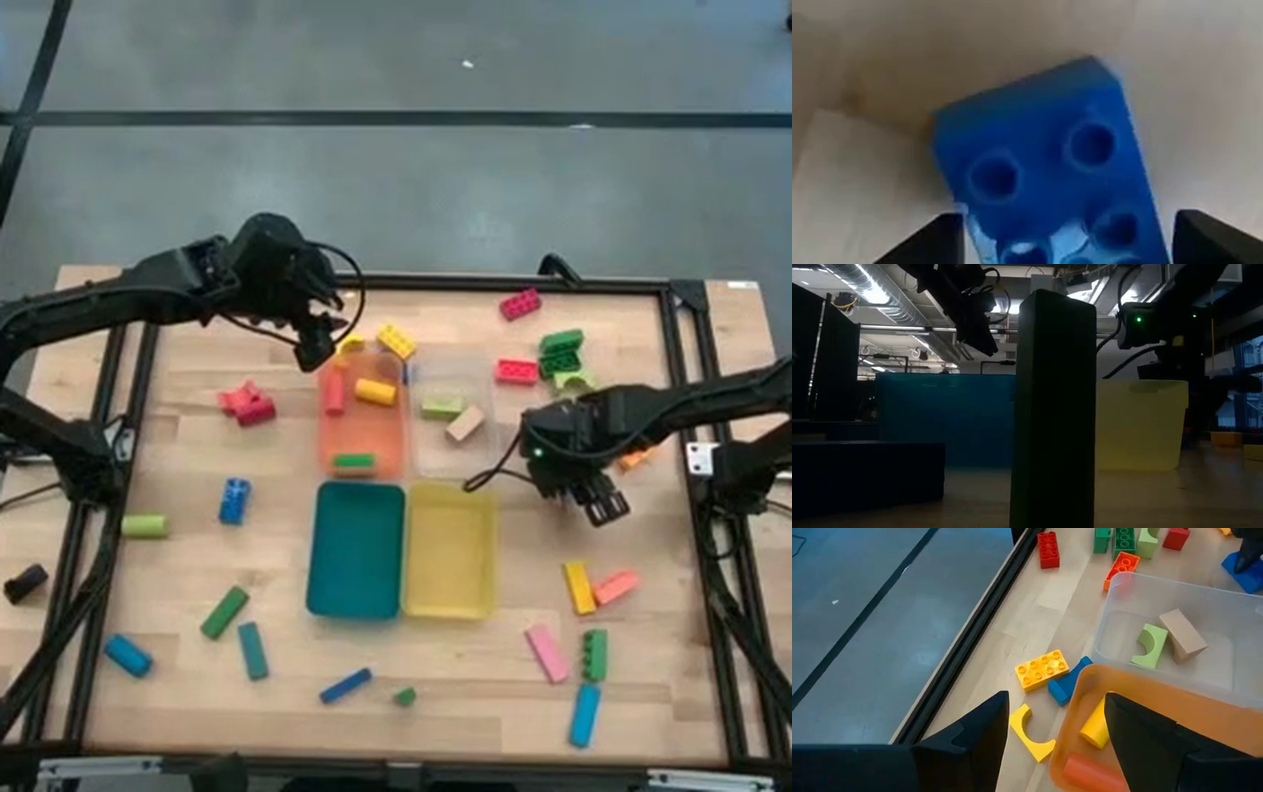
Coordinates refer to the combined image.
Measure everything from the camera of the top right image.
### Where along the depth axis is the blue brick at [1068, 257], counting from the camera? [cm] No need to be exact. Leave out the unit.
10

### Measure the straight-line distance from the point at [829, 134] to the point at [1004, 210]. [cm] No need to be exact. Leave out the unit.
4

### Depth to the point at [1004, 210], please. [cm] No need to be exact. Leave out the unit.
10

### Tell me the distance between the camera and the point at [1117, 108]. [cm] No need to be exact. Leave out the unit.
10

